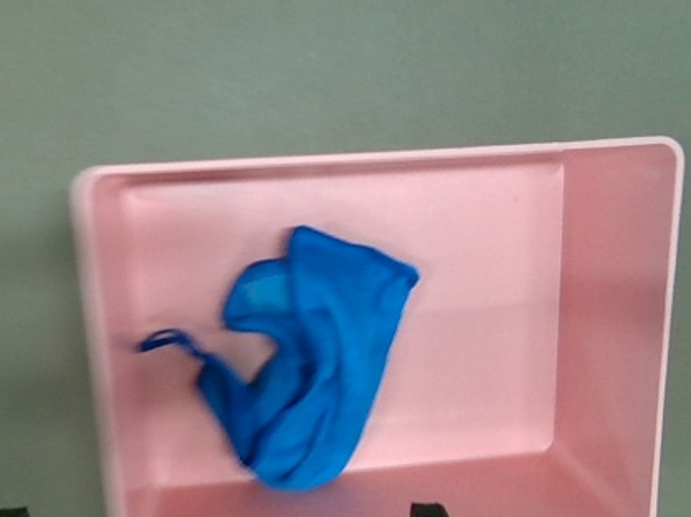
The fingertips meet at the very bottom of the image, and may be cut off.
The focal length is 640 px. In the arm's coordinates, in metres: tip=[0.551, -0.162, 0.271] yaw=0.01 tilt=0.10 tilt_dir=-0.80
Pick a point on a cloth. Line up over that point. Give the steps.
Cloth: pixel (328, 301)
Going straight down, the gripper lands at: (216, 296)
Gap right in the picture ≈ 0.072 m
Gap up in the picture ≈ 0.000 m
Picture right, in the arm's axes = (cos(yaw), sin(yaw)) = (cos(0.01), sin(0.01)) = (1.000, 0.010)
Picture up, in the arm's axes = (-sin(yaw), cos(yaw)) = (-0.010, 1.000)
Move = gap right × picture right + gap up × picture up = 0.072 × (1.000, 0.010) + 0.000 × (-0.010, 1.000) = (0.072, 0.001) m
Goal = tip + move = (0.551, -0.162) + (0.072, 0.001) = (0.623, -0.161) m
Length of the move = √(0.072² + 0.001²) = 0.072 m
Lined up to begin with (within 0.02 m)? 0.072 ≥ 0.02, so no
